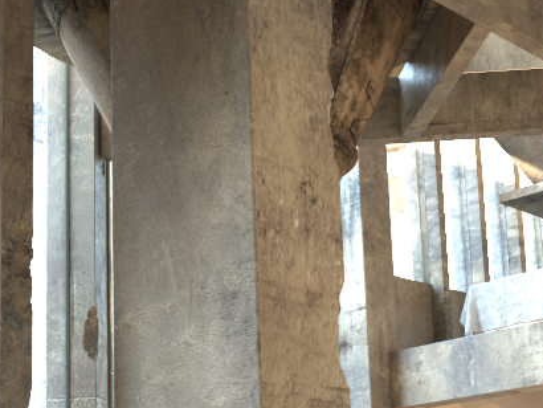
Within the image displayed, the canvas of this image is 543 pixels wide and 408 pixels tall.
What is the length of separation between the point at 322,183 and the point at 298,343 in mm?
887

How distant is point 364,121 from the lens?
10.0 meters

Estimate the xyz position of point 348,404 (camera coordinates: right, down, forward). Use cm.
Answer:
(38, 100, 575)

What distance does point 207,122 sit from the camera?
5995 mm

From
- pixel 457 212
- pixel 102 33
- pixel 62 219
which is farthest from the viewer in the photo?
pixel 457 212

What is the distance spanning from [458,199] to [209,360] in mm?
49440

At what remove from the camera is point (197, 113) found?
6063 millimetres

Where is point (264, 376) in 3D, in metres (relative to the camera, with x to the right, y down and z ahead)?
(-0.04, 0.80, 5.39)

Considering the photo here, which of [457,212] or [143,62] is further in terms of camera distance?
[457,212]

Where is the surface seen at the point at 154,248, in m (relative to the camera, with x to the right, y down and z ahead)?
(-0.60, 0.23, 6.11)

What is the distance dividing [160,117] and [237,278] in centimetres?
112

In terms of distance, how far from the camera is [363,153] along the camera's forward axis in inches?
584

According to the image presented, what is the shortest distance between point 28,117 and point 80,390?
3.26m

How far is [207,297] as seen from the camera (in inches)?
226

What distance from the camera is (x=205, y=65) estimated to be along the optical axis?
609cm

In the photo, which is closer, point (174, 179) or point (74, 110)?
point (174, 179)

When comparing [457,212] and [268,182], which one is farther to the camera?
[457,212]

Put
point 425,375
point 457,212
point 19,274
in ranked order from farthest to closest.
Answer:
point 457,212 > point 425,375 > point 19,274

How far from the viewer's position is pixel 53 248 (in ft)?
128

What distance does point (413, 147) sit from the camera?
2104 inches

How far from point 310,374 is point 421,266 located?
4776cm

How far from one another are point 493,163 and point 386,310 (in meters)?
42.5

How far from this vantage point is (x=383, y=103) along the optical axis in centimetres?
1202
